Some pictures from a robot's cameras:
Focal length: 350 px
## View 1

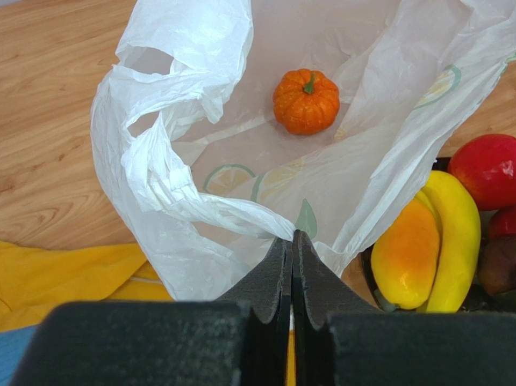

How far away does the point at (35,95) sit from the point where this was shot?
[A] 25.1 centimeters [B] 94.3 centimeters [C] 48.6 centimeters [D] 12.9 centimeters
[C]
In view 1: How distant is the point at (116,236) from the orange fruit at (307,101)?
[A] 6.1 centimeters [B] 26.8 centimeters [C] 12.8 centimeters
[B]
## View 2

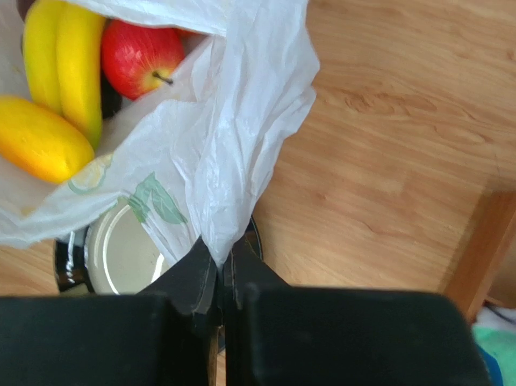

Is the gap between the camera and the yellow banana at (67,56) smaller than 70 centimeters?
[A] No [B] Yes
[B]
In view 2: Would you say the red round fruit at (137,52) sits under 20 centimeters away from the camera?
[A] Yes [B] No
[B]
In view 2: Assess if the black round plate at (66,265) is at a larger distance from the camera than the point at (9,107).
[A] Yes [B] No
[A]
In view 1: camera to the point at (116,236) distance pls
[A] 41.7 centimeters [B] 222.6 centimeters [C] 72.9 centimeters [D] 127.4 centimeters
[A]
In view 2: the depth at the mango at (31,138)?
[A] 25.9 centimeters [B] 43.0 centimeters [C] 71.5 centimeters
[A]
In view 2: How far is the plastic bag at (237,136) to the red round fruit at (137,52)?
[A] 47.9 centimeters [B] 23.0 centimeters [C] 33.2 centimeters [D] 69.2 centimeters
[B]
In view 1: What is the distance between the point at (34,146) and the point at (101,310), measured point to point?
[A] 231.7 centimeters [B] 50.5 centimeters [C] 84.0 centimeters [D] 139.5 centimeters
[B]
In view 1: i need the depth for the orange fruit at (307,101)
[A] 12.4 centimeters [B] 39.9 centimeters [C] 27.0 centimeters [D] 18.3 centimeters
[B]
